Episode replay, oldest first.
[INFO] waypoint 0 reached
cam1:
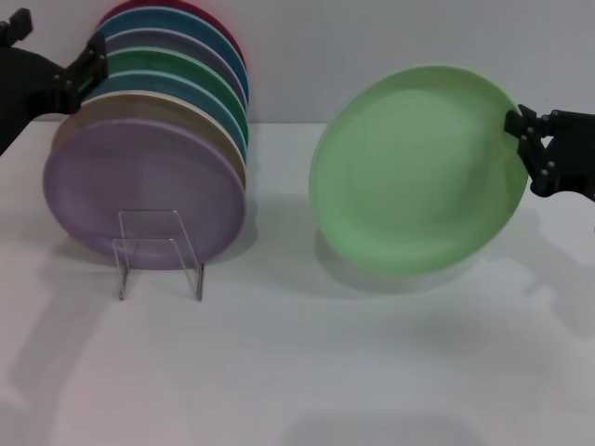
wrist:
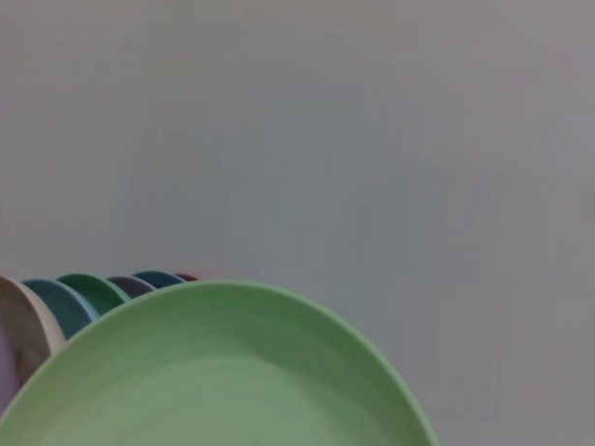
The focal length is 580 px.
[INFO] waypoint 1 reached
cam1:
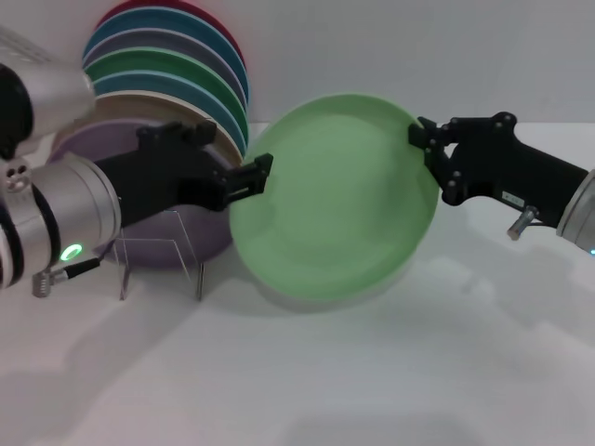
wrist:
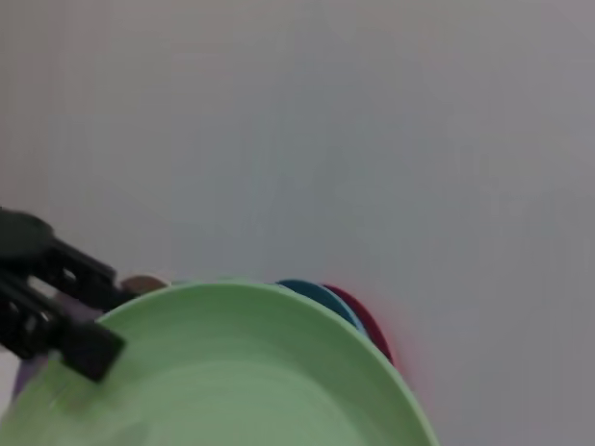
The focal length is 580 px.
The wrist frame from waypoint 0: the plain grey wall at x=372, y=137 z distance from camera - 477 millimetres.
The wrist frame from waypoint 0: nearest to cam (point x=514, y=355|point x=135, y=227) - Point x=514, y=355.
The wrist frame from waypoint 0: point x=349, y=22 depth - 487 millimetres.
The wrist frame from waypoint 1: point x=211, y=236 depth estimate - 602 millimetres.
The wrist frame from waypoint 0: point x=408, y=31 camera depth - 468 millimetres.
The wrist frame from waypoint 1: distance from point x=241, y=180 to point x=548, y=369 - 326 millimetres.
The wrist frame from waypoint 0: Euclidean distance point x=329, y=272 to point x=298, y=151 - 109 millimetres.
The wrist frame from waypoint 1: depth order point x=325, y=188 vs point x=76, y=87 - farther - Point x=76, y=87.
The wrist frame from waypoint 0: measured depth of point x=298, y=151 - 505 millimetres.
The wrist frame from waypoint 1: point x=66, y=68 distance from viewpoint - 754 millimetres.
